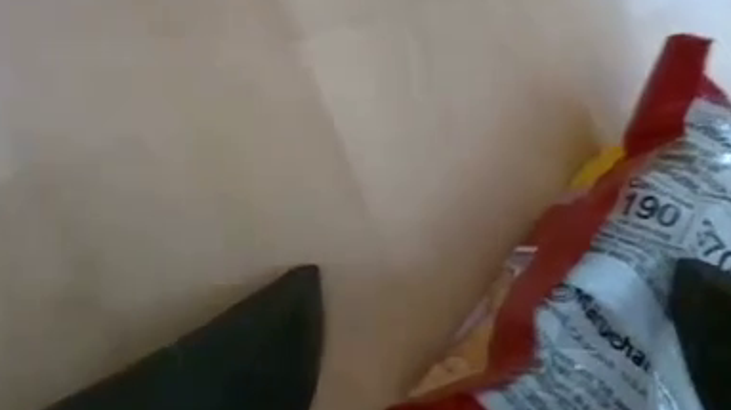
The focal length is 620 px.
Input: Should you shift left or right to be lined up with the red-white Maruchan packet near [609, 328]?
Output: right
